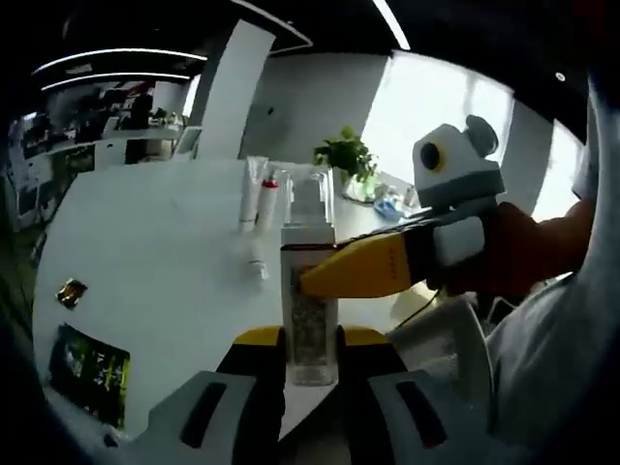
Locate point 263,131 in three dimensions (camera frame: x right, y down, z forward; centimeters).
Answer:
(-86.5, -175.4, 318.8)

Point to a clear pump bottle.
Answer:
[310, 333]

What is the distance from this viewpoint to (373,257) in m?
0.084

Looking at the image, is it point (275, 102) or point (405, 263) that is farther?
point (275, 102)

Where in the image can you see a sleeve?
(567, 329)

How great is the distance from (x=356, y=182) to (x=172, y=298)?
109.1 cm

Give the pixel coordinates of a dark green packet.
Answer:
[87, 363]

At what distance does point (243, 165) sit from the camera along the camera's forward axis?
1122 mm

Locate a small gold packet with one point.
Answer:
[70, 291]

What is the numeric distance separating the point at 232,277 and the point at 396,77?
2905mm

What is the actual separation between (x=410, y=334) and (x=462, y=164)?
0.233 meters

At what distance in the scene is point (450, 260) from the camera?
0.084m

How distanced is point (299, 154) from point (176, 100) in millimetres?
4189

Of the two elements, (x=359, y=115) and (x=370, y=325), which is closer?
(x=370, y=325)

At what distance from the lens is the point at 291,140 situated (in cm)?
296.7

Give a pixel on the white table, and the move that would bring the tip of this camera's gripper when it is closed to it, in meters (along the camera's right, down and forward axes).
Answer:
(155, 242), offset (-0.332, -0.029, 0.215)

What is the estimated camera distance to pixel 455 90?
1.583m

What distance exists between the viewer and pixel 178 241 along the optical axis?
0.371 metres

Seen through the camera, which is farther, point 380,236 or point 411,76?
point 411,76

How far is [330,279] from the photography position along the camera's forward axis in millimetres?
87

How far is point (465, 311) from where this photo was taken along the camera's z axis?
0.603 feet

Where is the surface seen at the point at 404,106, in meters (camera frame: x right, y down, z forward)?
(1.120, -1.565, 2.015)

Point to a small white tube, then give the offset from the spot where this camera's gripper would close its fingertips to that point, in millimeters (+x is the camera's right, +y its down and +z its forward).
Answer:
(249, 203), offset (-143, -115, 321)
